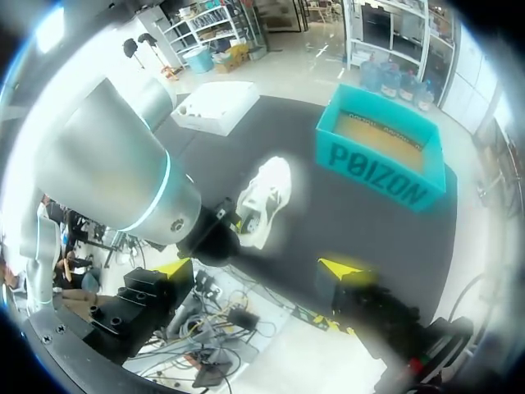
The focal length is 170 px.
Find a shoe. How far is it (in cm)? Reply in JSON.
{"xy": [267, 198], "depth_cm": 44.2}
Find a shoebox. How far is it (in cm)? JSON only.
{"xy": [381, 160], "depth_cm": 33.7}
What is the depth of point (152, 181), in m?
0.121
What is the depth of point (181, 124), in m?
0.812
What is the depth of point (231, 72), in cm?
256.0
